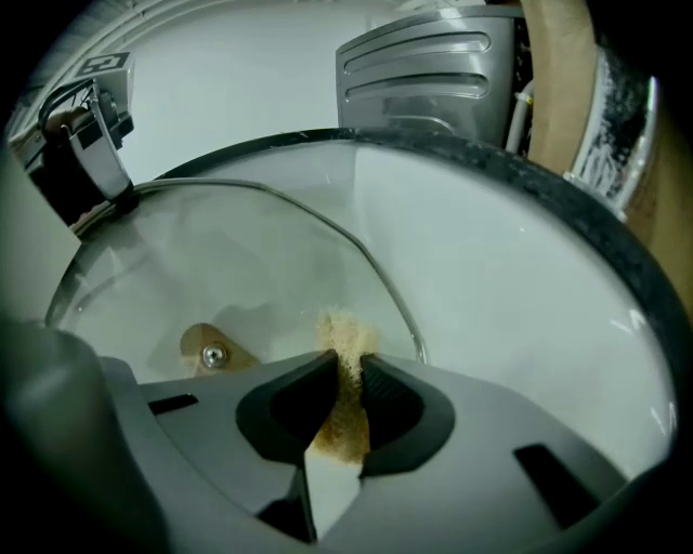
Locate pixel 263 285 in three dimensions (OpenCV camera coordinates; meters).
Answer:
(-0.083, 0.010, 0.149)

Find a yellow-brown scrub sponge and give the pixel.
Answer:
(342, 334)

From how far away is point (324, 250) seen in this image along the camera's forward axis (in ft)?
0.571

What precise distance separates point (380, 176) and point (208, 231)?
186mm

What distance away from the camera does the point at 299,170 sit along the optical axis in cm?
16.0

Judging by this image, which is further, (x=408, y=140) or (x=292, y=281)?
(x=292, y=281)

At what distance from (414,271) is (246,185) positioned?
0.623 ft

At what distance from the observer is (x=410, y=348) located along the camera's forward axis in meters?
0.139

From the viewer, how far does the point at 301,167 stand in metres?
0.160

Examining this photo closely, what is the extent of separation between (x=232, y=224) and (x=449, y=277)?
0.673ft

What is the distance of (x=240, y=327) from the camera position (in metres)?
0.133

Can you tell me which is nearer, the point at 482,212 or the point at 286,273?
the point at 482,212

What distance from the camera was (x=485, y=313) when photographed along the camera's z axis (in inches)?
3.20

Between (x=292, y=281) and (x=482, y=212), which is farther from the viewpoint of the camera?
(x=292, y=281)

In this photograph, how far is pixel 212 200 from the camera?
5.40 inches

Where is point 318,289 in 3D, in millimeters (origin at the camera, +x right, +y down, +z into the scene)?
(-29, 15, 161)

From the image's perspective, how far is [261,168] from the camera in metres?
0.145

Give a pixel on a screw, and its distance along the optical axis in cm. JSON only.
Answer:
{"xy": [207, 353], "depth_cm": 7.7}

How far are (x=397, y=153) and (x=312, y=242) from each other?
12.0 centimetres
